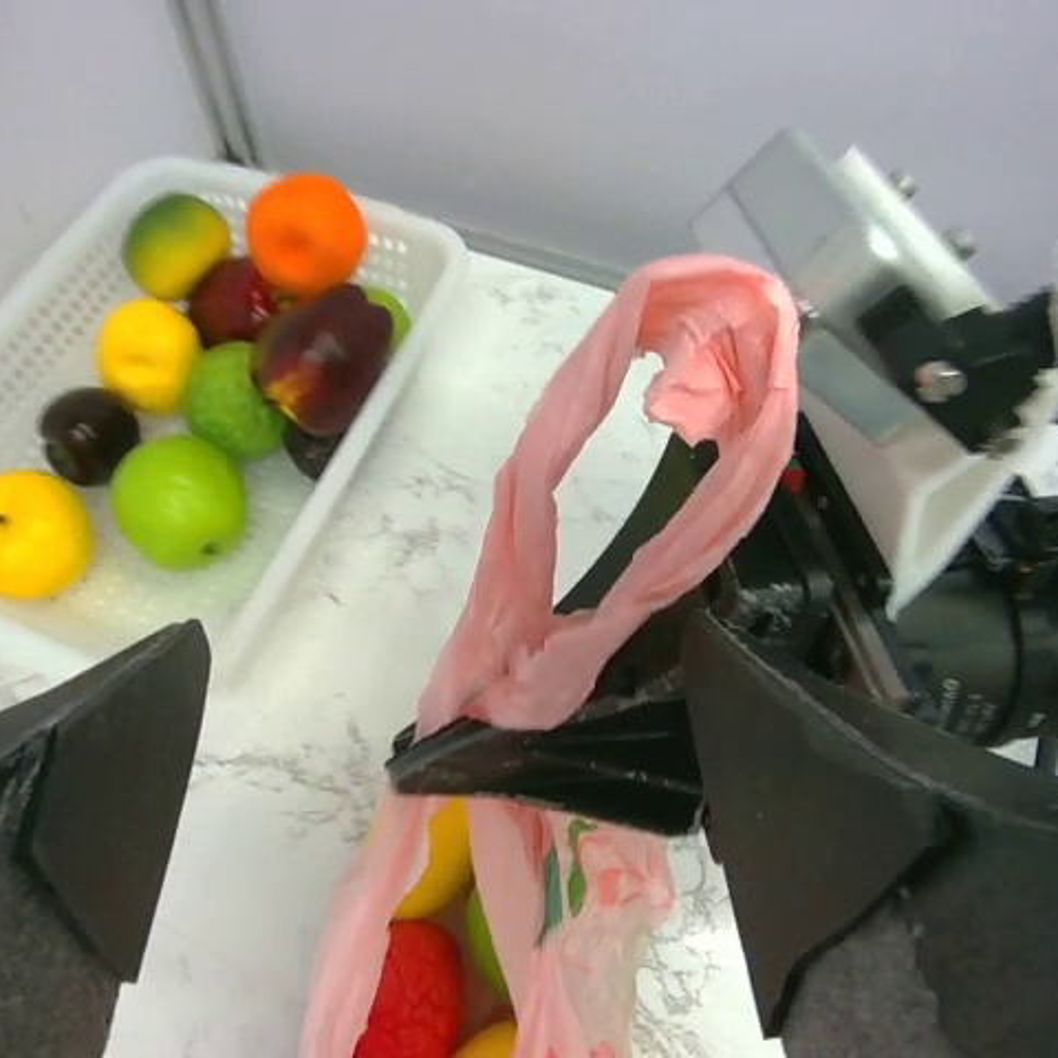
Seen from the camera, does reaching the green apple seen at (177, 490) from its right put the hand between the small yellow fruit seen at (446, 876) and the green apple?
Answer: yes
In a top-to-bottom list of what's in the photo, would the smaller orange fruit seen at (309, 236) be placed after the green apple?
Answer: no
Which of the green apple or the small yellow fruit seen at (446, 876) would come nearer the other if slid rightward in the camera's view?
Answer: the green apple
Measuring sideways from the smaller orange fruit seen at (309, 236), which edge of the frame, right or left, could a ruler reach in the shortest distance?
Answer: left
